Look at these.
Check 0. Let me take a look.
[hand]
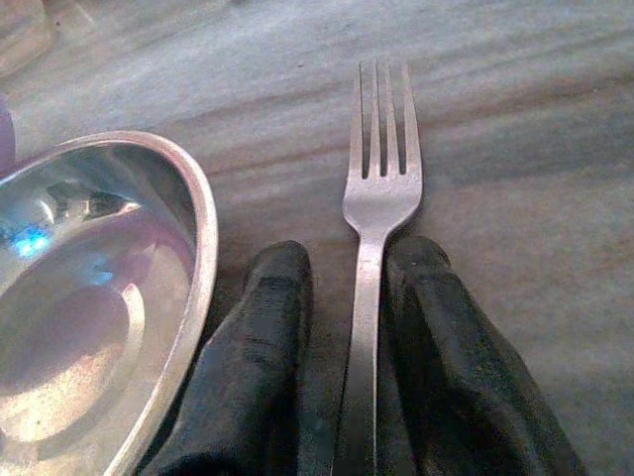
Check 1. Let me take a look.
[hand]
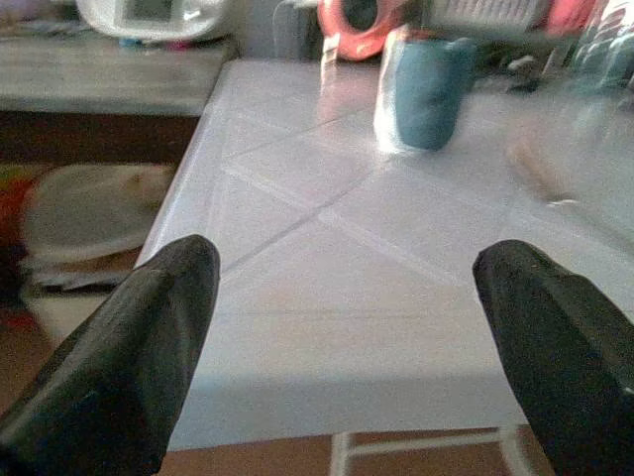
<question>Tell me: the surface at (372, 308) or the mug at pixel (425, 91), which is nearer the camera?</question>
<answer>the surface at (372, 308)</answer>
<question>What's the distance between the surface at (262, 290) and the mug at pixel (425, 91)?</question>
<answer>approx. 225 millimeters</answer>
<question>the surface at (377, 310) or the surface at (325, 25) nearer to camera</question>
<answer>the surface at (377, 310)</answer>
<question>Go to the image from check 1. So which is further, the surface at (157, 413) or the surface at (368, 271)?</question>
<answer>the surface at (368, 271)</answer>
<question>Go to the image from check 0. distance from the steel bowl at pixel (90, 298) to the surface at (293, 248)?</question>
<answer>approx. 87 millimeters</answer>
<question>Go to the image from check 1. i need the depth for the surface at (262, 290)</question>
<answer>approx. 167 millimeters</answer>
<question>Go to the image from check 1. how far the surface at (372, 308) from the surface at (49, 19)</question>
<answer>approx. 1123 millimeters</answer>
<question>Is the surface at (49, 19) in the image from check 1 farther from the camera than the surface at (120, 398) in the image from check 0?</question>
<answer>yes</answer>
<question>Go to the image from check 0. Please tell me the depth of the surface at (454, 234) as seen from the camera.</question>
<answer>approx. 107 millimeters</answer>
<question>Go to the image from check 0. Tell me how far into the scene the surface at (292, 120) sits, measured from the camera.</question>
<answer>approx. 159 millimeters</answer>
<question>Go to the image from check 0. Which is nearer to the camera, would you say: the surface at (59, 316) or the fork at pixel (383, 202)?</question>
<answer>the fork at pixel (383, 202)</answer>
